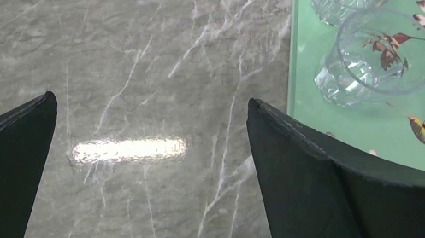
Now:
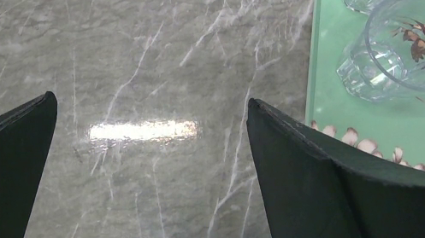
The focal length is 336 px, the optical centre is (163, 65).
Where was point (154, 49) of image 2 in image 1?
[144, 62]
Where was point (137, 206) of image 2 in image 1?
[129, 213]
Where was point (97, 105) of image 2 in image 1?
[89, 115]
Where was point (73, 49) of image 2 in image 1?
[66, 63]
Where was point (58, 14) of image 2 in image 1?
[51, 29]
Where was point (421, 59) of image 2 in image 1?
[388, 67]
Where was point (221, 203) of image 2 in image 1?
[210, 207]
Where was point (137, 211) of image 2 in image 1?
[129, 218]
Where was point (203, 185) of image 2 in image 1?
[193, 190]
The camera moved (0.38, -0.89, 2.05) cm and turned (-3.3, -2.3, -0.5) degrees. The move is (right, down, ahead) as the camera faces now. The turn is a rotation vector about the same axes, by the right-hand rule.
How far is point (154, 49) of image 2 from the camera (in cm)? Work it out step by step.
Match in image 1: (144, 62)
Lens distortion: small
Corrected for the turn = (144, 62) rotated by (3.3, 2.3, 0.5) degrees = (158, 43)
Disparity in y = 43 - 49 = -6 px, too small to triangulate
Depth ≈ 38.2 cm
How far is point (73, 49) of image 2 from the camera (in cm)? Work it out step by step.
Match in image 1: (66, 63)
Lens distortion: small
Corrected for the turn = (66, 63) rotated by (3.3, 2.3, 0.5) degrees = (80, 43)
Disparity in x = 80 - 73 = 7 px, too small to triangulate
Depth ≈ 39.3 cm
